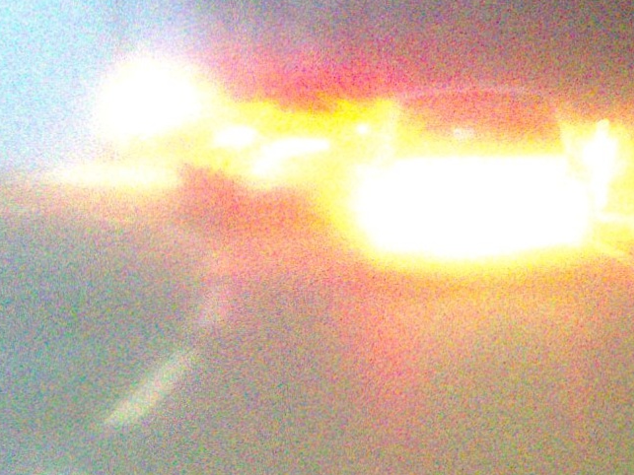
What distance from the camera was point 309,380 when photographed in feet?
54.4

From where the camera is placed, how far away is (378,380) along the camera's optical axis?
54.3ft

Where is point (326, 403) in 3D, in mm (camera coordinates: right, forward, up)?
(47, 15555, -759)

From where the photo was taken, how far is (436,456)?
13.5 m

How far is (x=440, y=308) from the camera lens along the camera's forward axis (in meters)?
22.4

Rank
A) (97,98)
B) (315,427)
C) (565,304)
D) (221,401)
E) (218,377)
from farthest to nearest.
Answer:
(97,98) → (565,304) → (218,377) → (221,401) → (315,427)

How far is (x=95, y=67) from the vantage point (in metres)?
54.2

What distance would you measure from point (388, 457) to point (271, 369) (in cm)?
403

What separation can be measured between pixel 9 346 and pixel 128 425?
506 centimetres

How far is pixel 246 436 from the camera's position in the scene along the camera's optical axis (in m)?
14.2

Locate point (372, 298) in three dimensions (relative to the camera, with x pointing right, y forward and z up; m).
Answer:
(0.37, 22.76, -0.40)

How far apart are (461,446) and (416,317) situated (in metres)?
8.56

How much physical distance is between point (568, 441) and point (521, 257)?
8.42m

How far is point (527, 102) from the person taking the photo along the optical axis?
22.8 metres

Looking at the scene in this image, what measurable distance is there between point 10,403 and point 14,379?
5.72 ft

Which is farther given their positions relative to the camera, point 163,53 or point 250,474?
point 163,53

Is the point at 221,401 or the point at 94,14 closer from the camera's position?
the point at 221,401

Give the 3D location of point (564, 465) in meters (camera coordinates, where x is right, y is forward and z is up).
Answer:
(0.95, 13.01, -0.87)

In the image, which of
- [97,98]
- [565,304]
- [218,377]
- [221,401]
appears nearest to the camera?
[221,401]

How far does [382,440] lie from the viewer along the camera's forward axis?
46.2 ft

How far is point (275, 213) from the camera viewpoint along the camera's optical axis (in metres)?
34.4

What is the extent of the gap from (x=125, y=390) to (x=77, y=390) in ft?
0.93
